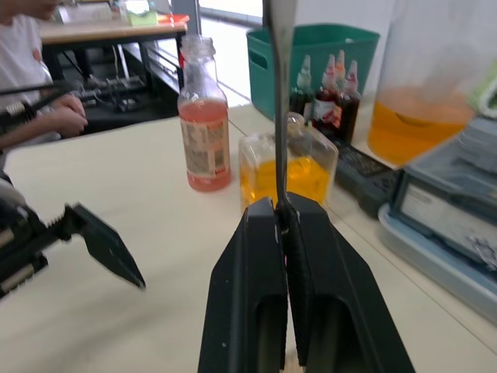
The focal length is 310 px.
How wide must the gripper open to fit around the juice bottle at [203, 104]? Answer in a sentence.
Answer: Edge to edge, the juice bottle at [203, 104] spans 5.9 centimeters.
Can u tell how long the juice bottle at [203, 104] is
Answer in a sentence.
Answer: The span of the juice bottle at [203, 104] along its longest direction is 19.0 centimeters.
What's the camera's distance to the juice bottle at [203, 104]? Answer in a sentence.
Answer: The depth of the juice bottle at [203, 104] is 36.1 centimeters.
